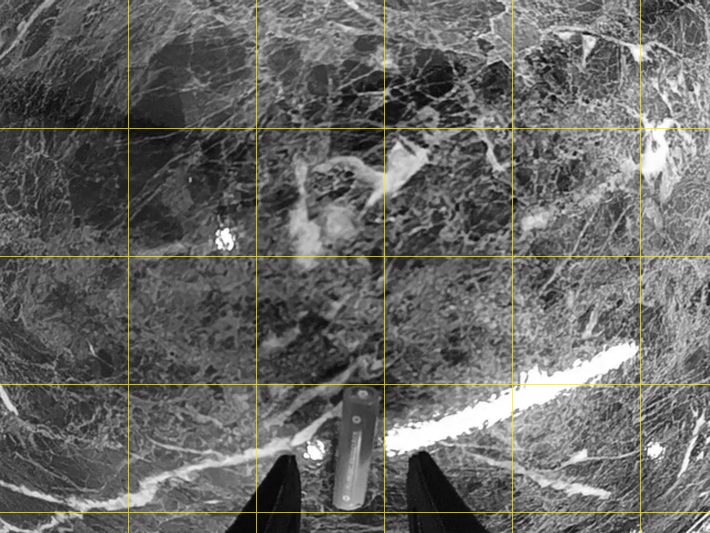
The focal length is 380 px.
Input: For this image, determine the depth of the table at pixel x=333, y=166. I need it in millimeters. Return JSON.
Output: {"result_mm": 94}
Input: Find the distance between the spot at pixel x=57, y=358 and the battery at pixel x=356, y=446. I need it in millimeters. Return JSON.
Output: {"result_mm": 106}
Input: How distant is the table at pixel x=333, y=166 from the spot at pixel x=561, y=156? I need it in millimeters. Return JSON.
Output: {"result_mm": 64}
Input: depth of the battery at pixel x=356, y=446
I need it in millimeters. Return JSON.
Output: {"result_mm": 101}
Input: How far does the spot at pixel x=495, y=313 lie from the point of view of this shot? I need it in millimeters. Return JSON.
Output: {"result_mm": 102}
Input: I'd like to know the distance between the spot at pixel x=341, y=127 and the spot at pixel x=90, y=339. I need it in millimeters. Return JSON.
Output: {"result_mm": 101}
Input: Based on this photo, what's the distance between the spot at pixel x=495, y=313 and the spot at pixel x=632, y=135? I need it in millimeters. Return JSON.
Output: {"result_mm": 73}
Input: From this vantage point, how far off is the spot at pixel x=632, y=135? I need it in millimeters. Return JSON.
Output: {"result_mm": 91}
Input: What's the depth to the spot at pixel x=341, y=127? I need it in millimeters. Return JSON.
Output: {"result_mm": 92}
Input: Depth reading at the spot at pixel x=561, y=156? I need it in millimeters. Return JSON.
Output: {"result_mm": 93}
